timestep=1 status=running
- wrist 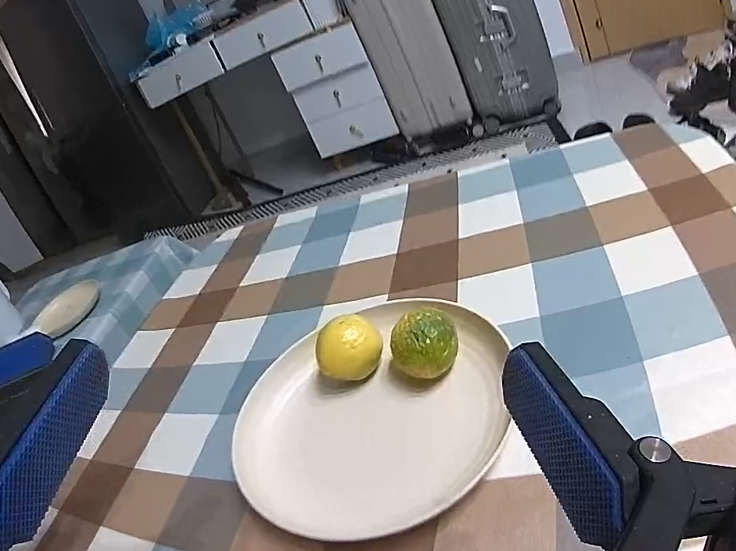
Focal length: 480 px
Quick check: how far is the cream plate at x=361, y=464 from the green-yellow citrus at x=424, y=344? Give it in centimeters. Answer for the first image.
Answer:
8.9 cm
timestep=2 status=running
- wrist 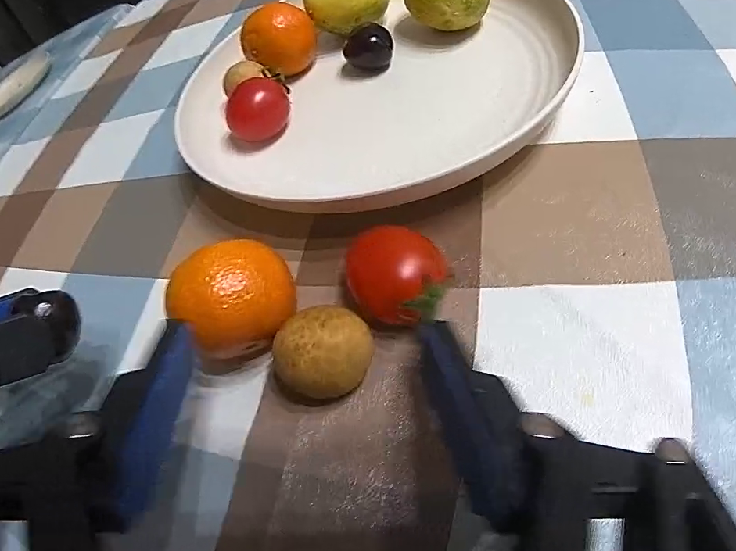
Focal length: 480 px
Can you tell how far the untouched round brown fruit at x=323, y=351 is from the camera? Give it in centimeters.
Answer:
12.4 cm
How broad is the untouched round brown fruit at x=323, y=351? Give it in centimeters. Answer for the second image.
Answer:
2.8 cm
